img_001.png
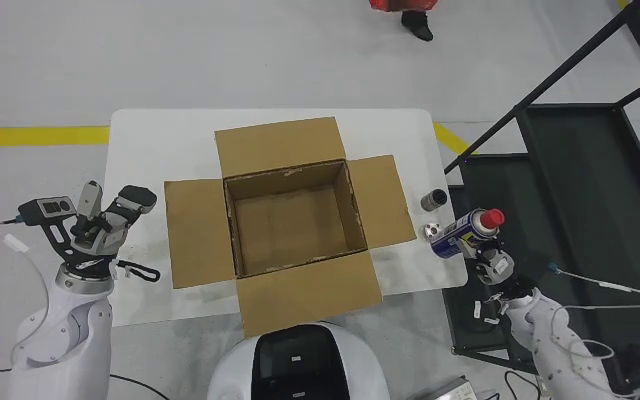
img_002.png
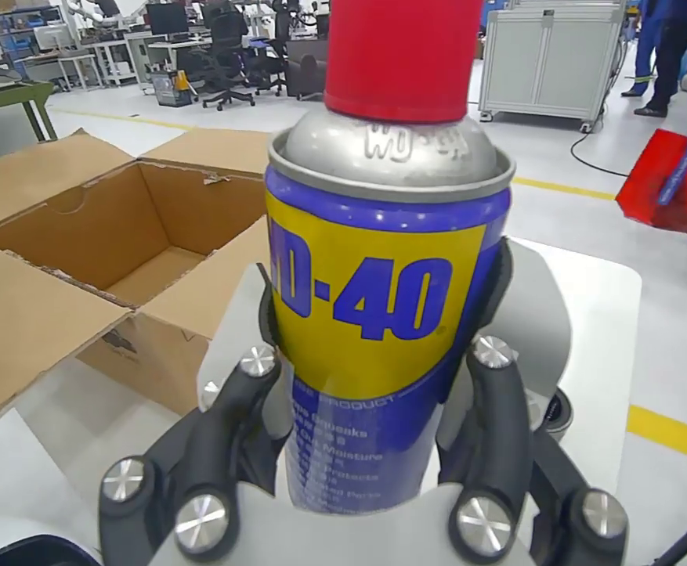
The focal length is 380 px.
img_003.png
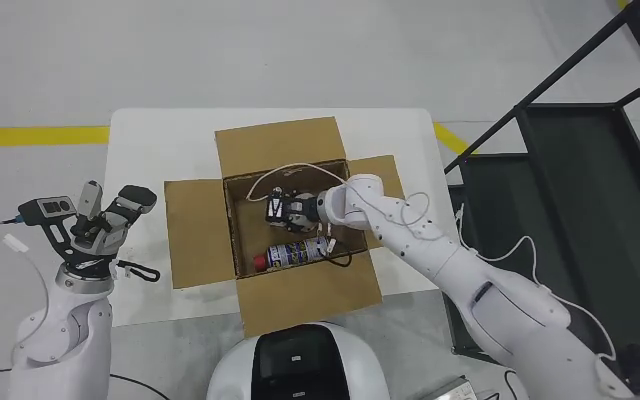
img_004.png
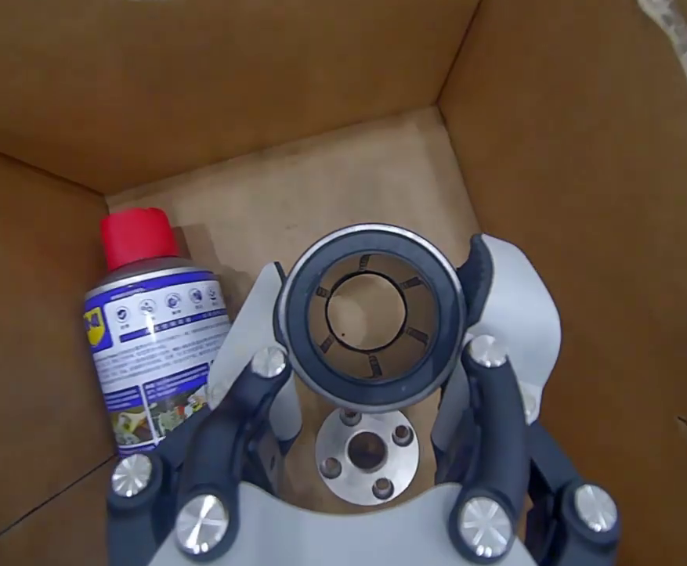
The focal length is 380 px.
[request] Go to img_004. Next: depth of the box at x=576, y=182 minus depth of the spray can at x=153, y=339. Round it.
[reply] Roughly -4 centimeters
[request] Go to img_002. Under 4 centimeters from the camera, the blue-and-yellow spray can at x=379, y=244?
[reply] No
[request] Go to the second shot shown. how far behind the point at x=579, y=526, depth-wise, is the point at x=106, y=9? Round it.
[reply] Roughly 424 centimeters
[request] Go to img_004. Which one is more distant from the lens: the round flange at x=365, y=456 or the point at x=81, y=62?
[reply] The round flange at x=365, y=456
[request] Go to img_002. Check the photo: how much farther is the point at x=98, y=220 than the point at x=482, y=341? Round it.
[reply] Roughly 44 centimeters
